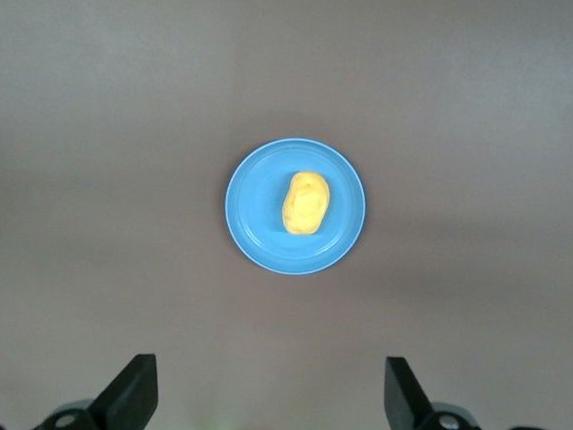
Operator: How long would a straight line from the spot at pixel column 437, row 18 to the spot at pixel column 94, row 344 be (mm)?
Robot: 704
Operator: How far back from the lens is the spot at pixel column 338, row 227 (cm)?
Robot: 56.6
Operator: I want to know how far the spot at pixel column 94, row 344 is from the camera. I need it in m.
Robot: 0.634
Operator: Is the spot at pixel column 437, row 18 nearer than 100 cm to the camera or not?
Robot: Yep
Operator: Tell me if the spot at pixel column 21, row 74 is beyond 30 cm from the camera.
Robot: Yep
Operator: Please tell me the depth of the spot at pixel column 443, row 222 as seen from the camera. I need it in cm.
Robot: 57.1
